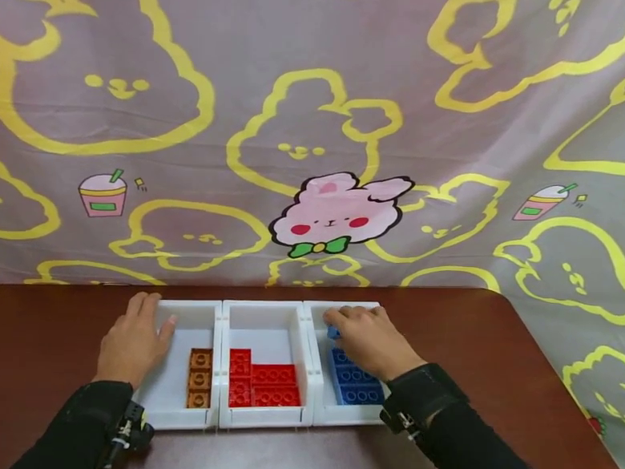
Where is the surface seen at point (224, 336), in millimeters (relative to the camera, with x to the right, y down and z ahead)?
(-121, 155, 511)

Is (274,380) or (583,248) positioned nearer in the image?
(274,380)

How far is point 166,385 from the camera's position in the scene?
0.503 meters

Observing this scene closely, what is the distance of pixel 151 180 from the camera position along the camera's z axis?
1.487 feet

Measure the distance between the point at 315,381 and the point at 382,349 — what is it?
10.1 centimetres

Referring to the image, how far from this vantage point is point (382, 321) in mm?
506

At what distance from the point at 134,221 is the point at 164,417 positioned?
0.930ft

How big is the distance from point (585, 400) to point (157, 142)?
2.411 ft

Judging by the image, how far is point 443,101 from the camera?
443mm

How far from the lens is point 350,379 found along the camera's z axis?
556 millimetres

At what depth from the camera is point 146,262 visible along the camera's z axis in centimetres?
57.7

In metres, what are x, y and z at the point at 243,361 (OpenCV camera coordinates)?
(-0.101, 0.205, 0.543)

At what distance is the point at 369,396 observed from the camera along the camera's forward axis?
0.541 metres

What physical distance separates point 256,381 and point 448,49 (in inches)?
19.35

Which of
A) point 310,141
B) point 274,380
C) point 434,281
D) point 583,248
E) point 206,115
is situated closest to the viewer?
point 206,115

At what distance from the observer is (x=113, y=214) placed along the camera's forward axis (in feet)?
1.548

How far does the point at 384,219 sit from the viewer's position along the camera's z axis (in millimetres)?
601

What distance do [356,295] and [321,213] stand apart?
29.3 centimetres

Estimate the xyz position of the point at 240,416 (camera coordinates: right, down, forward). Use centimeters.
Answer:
(-9.1, 25.5, 46.9)

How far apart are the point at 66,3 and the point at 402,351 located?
502 mm

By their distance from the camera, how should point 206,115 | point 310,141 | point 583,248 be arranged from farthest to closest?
point 583,248
point 310,141
point 206,115

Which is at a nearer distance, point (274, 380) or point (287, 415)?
point (287, 415)
